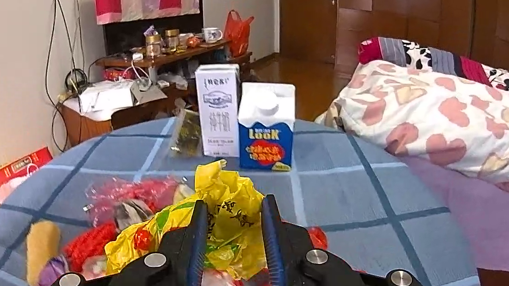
Jaw opening for the milk carton near [266, 117] in cm? -> 7.1
Which one's further back, the milk carton near [266, 117] or the red plastic bag near [235, 28]? -> red plastic bag
How long is the milk carton near [266, 117] please in cm? -> 11.6
From the camera, how far is the yellow plastic bag near [235, 251] in cm? -> 11.8
